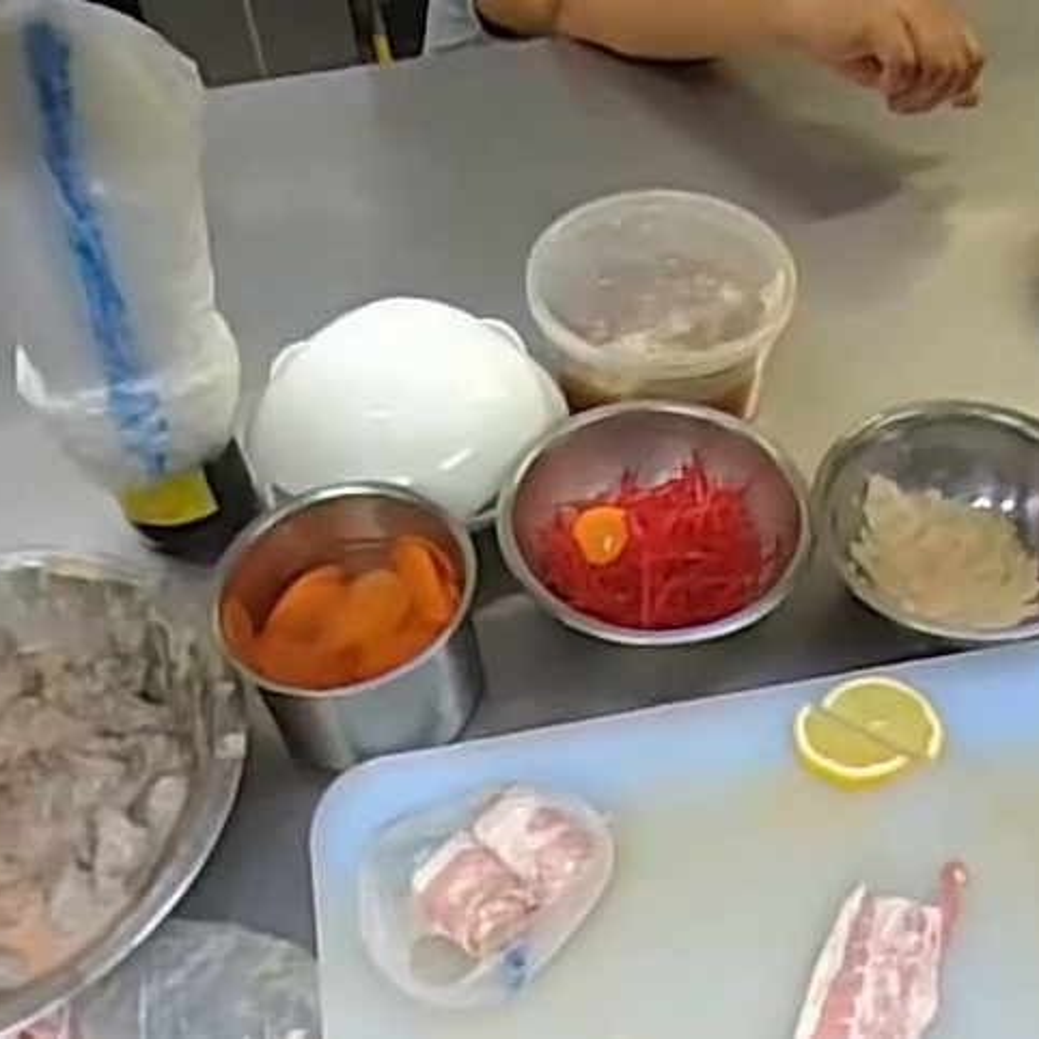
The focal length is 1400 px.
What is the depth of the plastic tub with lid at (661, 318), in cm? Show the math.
Opposite edges: (525, 289), (798, 289)
Actual size ≈ 15.9 cm
Apparent size = 798 - 525 = 273 px
Distance = focal length · actual size / apparent size = 1400 · 15.9 / 273 = 81.5 cm
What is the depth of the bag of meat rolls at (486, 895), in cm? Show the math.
Opposite edges: (359, 873), (612, 873)
Actual size ≈ 10.7 cm
Apparent size = 612 - 359 = 253 px
Distance = focal length · actual size / apparent size = 1400 · 10.7 / 253 = 59.2 cm
